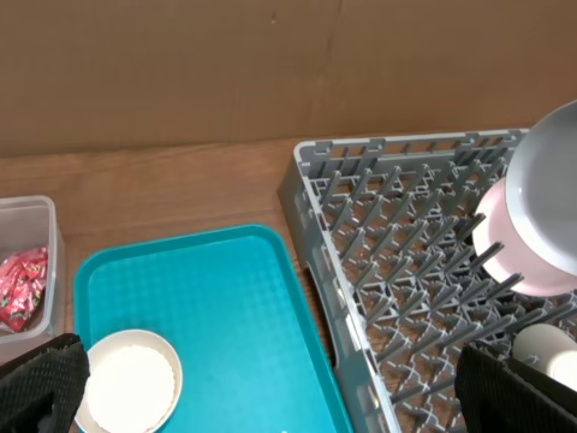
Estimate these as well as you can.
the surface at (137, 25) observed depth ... 51.7 centimetres
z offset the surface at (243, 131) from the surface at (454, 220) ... 10.5 centimetres
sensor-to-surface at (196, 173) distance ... 67.7 centimetres
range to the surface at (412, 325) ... 57.4 centimetres
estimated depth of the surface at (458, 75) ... 74.2 centimetres
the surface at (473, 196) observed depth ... 72.4 centimetres
